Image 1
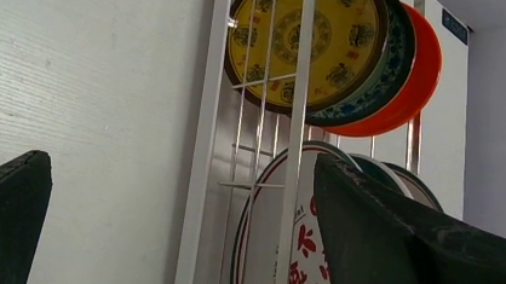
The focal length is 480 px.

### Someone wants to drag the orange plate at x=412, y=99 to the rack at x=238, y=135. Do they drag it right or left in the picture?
left

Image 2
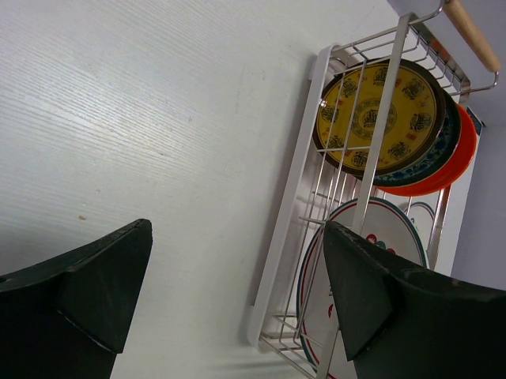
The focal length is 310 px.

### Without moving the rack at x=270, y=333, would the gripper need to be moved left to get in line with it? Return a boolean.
False

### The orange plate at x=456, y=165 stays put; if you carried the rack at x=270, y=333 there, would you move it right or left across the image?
right

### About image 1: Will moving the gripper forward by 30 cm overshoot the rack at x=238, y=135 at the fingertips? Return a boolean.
True

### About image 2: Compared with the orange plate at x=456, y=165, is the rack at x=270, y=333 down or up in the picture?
down

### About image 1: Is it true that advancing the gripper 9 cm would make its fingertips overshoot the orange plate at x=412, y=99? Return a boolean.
False

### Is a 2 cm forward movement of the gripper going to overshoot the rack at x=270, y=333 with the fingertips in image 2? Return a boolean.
False

